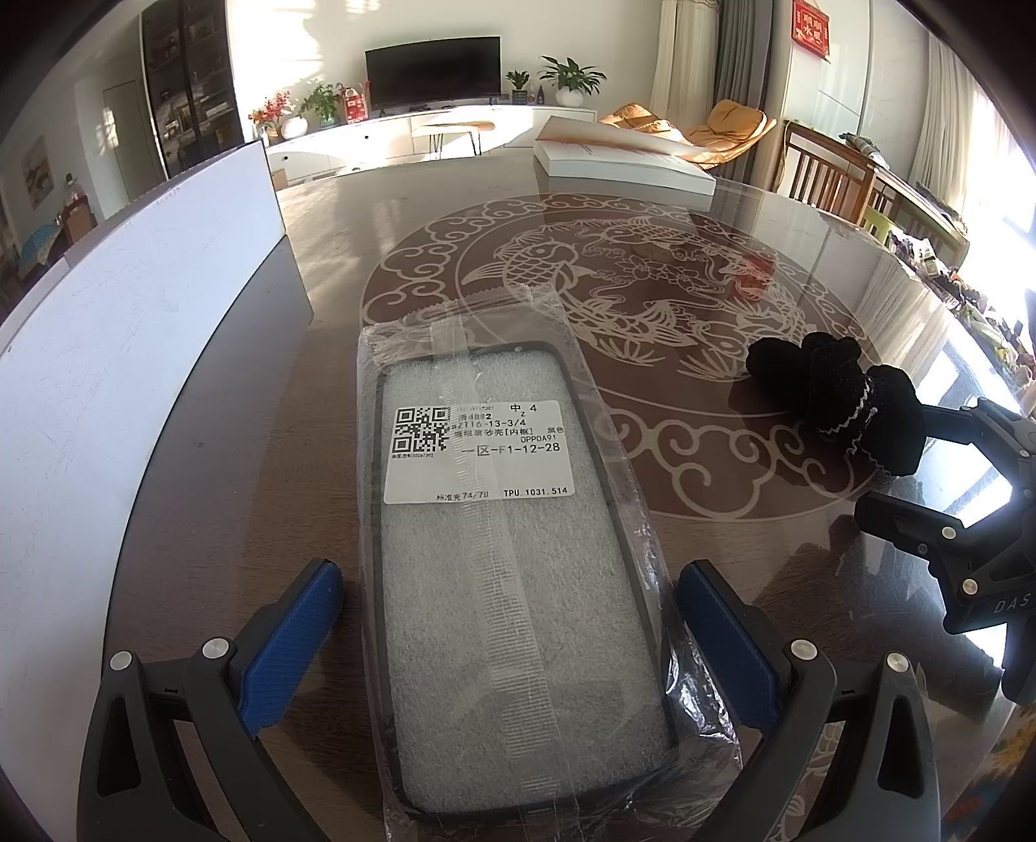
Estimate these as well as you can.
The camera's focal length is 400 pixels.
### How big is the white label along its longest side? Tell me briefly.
Around 0.059 m, longest side.

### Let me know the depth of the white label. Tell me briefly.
0.129 m, roughly.

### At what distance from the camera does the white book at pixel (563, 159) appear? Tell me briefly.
0.345 m or so.

